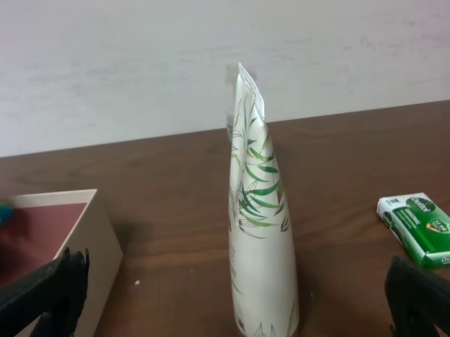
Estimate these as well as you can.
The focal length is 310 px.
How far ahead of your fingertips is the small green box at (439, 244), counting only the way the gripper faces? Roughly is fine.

6 in forward.

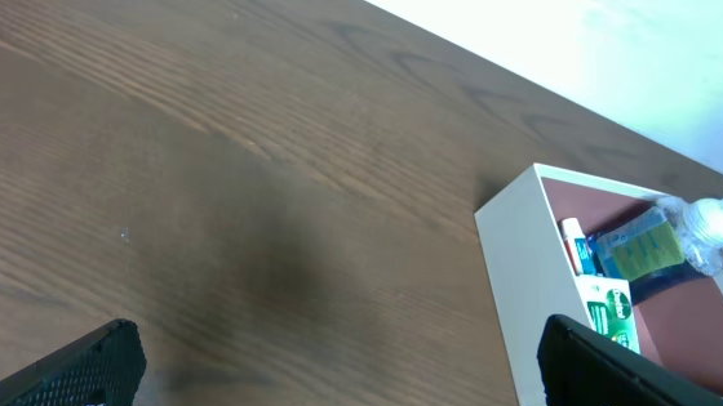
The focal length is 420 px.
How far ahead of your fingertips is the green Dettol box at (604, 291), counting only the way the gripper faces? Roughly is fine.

9 in forward.

